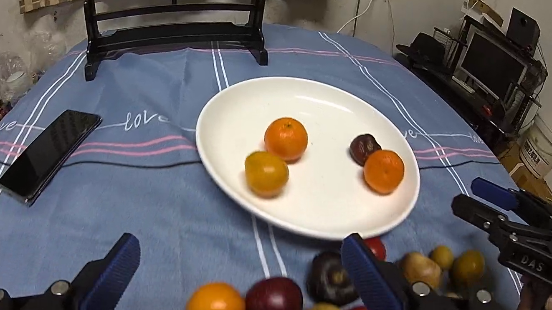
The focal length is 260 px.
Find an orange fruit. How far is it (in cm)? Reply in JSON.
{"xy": [284, 137], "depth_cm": 24.9}
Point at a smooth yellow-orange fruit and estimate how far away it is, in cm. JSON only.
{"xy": [215, 307], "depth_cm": 13.9}
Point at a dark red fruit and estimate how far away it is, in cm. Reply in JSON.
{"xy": [273, 301], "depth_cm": 14.2}
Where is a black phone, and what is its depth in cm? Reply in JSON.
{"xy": [36, 166], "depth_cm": 22.8}
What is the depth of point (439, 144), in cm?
32.3
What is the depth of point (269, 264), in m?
0.19
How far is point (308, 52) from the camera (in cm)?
52.2
